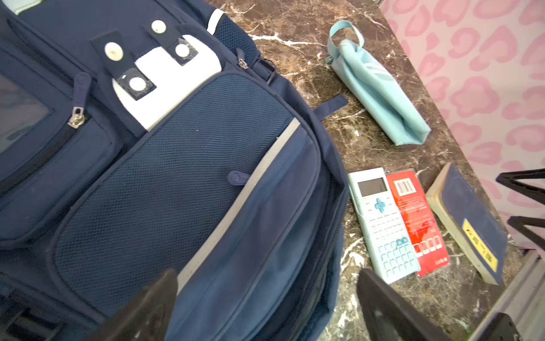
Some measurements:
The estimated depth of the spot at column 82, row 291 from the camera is 13.3 centimeters.
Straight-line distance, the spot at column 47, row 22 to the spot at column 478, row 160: 82.0 centimeters.
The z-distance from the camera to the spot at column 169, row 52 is 21.0 centimeters.
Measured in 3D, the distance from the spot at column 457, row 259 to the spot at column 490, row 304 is 9.0 centimeters.
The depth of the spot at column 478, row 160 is 48.8 centimeters.
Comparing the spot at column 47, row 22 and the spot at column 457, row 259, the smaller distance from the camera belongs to the spot at column 47, row 22.
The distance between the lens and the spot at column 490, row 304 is 34.7 centimeters.
